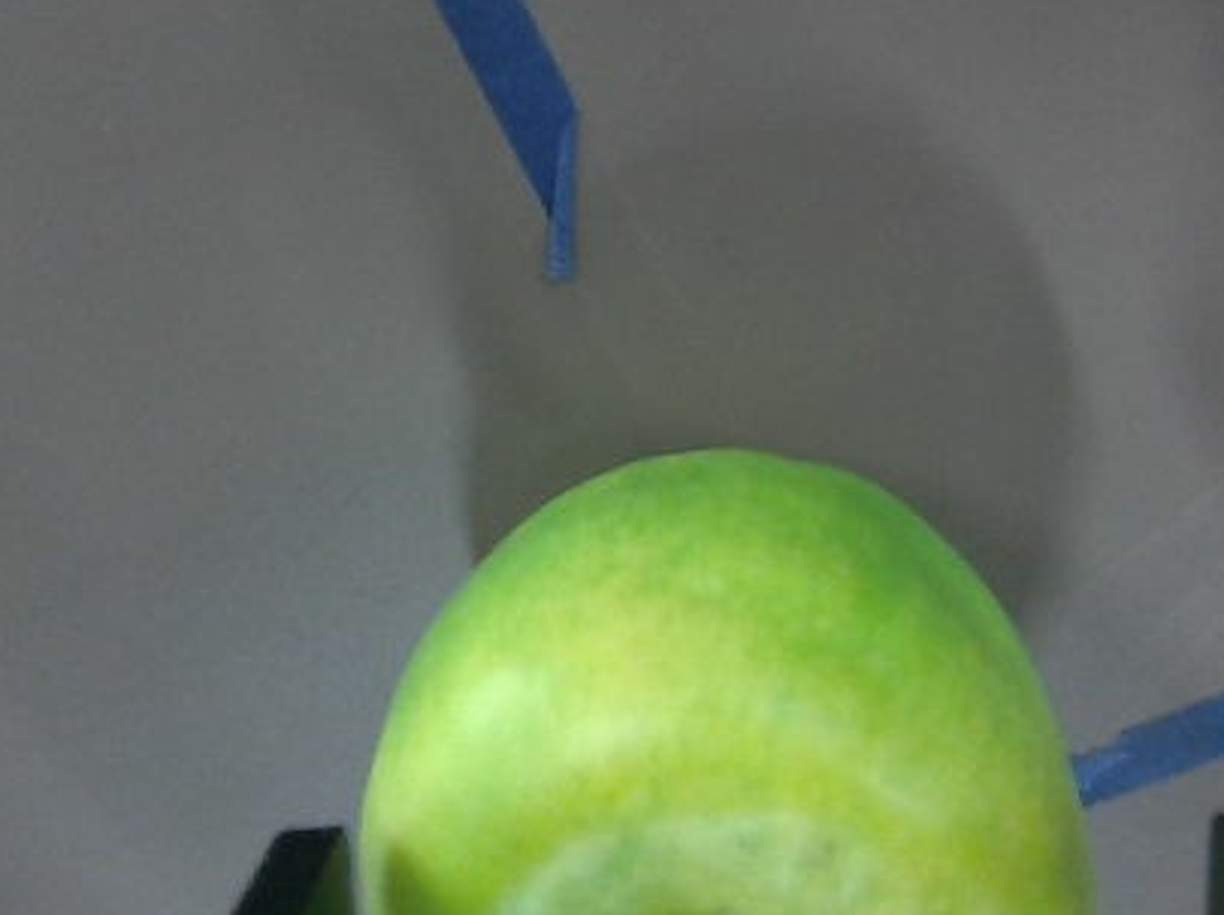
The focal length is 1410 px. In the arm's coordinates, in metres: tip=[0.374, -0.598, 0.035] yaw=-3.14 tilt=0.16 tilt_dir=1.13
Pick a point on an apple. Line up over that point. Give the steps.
Apple: pixel (726, 801)
Going straight down, the gripper lands at: (771, 852)
Gap right in the image ≈ -0.004 m
Gap up in the image ≈ 0.022 m
Image right, in the arm's axes = (cos(yaw), sin(yaw)) = (cos(-3.14), sin(-3.14)) = (-1.000, -0.002)
Image up, in the arm's axes = (-sin(yaw), cos(yaw)) = (0.002, -1.000)
Move = gap right × image right + gap up × image up = -0.004 × (-1.000, -0.002) + 0.022 × (0.002, -1.000) = (0.004, -0.022) m
Goal = tip + move = (0.374, -0.598) + (0.004, -0.022) = (0.378, -0.620) m
Distance to move = √(0.004² + (-0.022)²) = 0.022 m
Lined up before the move (within 0.02 m)? 0.022 ≥ 0.02, so no
